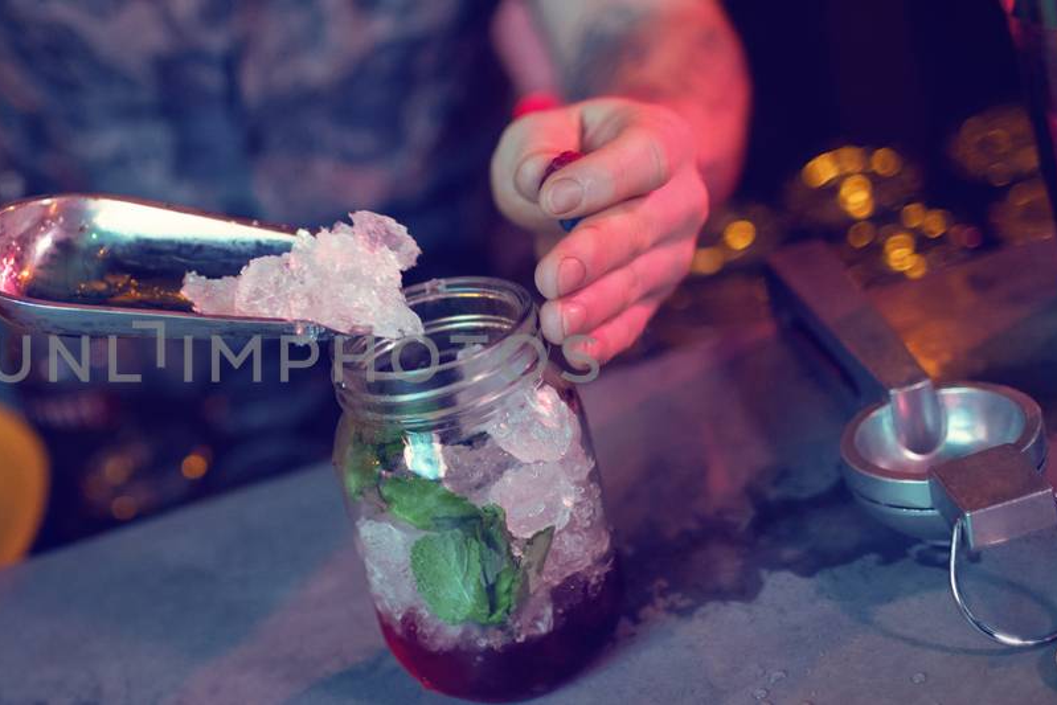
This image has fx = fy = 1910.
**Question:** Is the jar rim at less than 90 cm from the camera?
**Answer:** Yes

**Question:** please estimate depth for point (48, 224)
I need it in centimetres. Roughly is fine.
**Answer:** Roughly 66 cm

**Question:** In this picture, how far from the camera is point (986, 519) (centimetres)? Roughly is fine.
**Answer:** Roughly 59 cm

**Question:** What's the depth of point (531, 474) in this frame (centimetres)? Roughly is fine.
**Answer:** Roughly 60 cm

